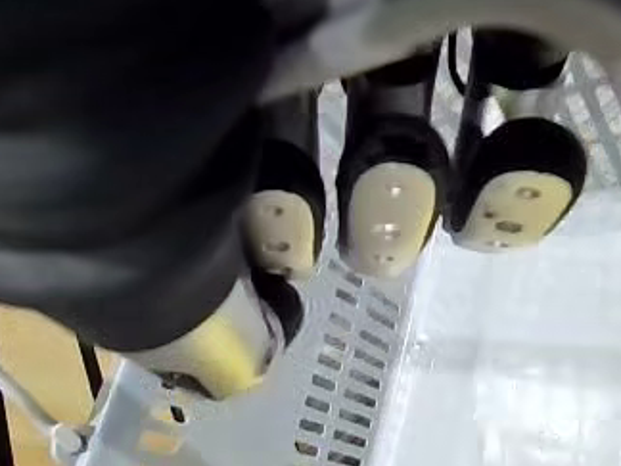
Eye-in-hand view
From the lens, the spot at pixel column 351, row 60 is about 6.3 cm away.
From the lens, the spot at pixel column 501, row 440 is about 32.3 cm away.
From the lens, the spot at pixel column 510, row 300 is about 35.5 cm away.
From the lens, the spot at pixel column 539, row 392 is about 32.6 cm away.
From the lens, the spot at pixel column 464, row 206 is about 10.9 cm away.
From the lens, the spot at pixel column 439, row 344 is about 36.3 cm away.
